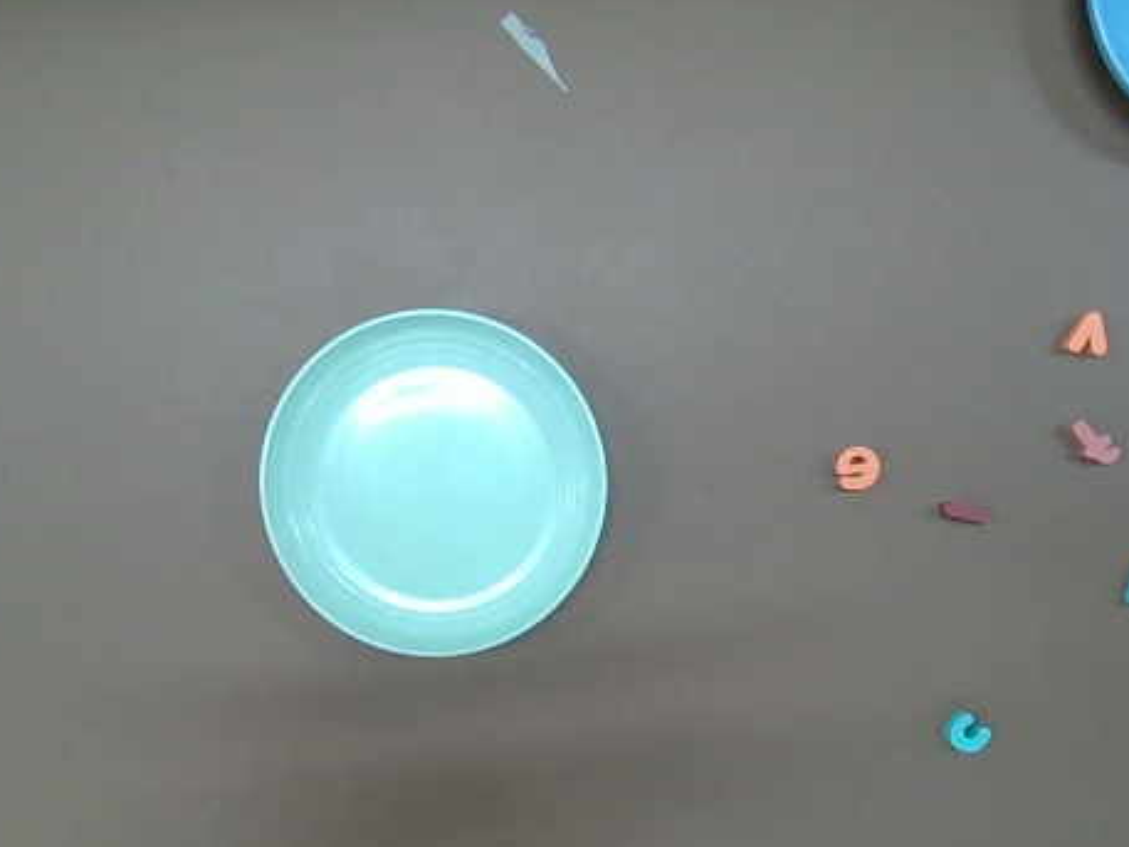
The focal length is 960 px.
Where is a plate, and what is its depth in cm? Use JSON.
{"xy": [436, 470], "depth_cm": 56.2}
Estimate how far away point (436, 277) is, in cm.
55.6
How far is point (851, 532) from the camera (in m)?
0.573
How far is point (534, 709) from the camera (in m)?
0.584
